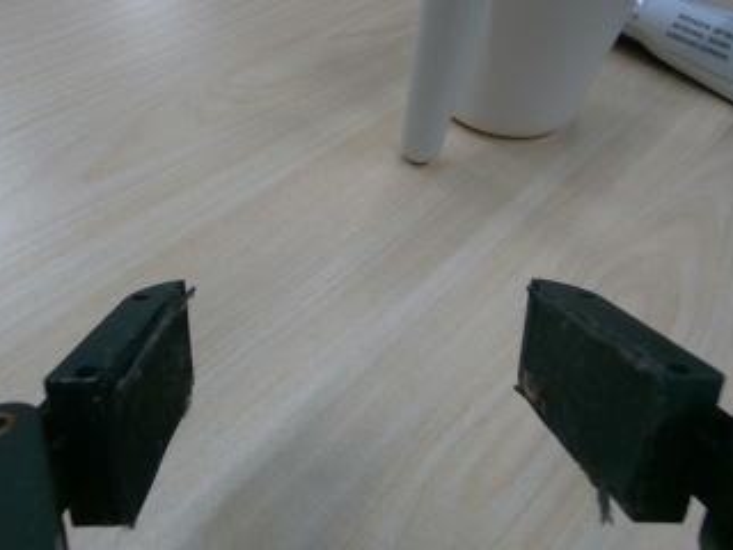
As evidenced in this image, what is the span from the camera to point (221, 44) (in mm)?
261

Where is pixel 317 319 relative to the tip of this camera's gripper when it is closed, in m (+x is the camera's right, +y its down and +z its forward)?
(-0.015, 0.007, 0.047)

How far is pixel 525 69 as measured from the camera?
0.669ft

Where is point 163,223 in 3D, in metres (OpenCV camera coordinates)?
(-0.075, -0.019, 0.178)

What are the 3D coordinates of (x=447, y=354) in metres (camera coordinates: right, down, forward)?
(0.025, 0.025, 0.159)

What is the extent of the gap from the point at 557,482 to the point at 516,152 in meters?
0.14

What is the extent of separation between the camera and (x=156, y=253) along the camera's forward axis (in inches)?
6.66

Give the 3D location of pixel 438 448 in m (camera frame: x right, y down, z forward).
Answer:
(0.020, 0.048, 0.140)

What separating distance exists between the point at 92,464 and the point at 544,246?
0.17m

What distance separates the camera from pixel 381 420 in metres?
0.14

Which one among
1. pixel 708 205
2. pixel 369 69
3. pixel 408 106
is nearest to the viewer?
pixel 408 106

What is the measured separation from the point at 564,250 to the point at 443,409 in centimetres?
8.4

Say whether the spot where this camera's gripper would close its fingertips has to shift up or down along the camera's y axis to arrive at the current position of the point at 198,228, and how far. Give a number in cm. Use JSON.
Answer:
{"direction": "up", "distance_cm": 2.5}

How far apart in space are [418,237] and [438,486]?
0.09 meters

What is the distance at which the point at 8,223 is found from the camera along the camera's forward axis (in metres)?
0.17

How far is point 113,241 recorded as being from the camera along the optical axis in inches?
6.69

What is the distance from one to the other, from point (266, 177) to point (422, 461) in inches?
4.87

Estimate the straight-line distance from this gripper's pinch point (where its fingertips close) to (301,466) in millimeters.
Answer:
50

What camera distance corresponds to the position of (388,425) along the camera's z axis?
14.2 centimetres

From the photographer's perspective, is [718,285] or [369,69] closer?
[718,285]

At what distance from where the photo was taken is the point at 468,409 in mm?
149

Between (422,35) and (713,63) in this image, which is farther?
(713,63)

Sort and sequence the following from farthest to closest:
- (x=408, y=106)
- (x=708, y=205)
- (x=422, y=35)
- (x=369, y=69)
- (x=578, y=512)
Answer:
(x=369, y=69)
(x=708, y=205)
(x=408, y=106)
(x=422, y=35)
(x=578, y=512)

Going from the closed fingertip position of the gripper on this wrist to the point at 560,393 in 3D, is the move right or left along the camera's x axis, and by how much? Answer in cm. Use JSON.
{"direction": "right", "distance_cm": 3.5}

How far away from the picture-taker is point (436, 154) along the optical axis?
211mm

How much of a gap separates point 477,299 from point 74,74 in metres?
0.22

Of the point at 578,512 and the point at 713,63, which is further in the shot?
the point at 713,63
